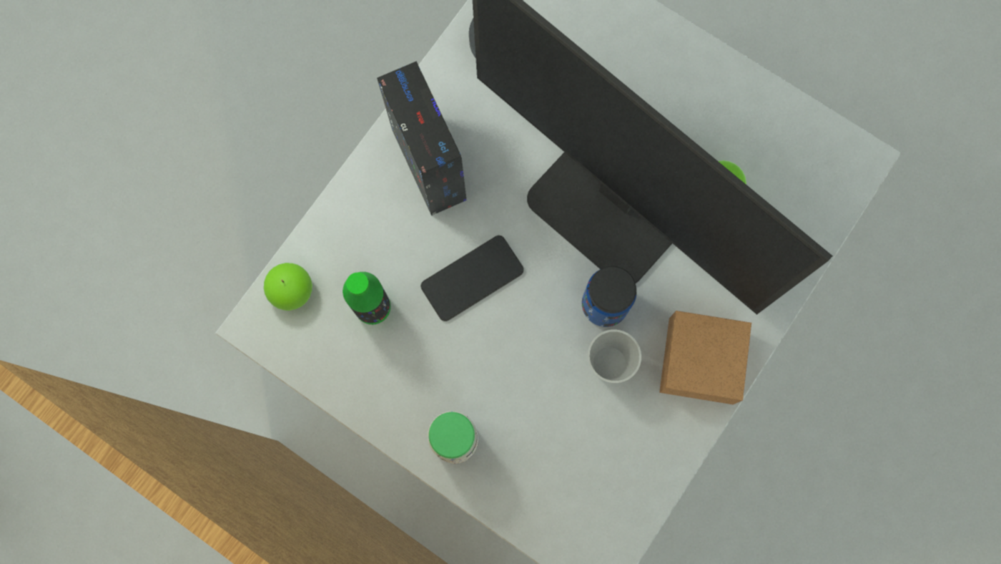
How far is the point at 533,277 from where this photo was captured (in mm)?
1580

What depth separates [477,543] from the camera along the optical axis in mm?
2353

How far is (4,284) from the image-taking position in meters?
2.482

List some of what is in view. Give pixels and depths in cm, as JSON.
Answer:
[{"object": "cup", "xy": [614, 356], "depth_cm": 155.0}, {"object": "phone", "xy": [472, 278], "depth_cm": 157.1}]

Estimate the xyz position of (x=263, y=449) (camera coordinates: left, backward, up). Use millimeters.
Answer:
(459, -2003, -323)

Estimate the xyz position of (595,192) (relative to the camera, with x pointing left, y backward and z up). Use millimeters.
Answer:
(-147, -1597, 137)

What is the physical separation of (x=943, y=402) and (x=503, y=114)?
1.405 metres

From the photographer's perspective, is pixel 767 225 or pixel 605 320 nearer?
pixel 767 225

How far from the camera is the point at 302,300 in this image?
1530 mm

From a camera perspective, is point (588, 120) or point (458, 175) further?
point (458, 175)

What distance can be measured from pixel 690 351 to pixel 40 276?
1705mm

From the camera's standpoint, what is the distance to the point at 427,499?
2.374m

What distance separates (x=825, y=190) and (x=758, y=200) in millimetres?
488

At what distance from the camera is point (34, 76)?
102.16 inches

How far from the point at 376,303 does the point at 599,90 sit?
0.440 m

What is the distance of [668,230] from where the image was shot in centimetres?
147.2

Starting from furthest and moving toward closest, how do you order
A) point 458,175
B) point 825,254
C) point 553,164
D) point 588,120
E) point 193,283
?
point 193,283 → point 553,164 → point 458,175 → point 588,120 → point 825,254

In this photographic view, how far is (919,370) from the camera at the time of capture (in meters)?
2.434
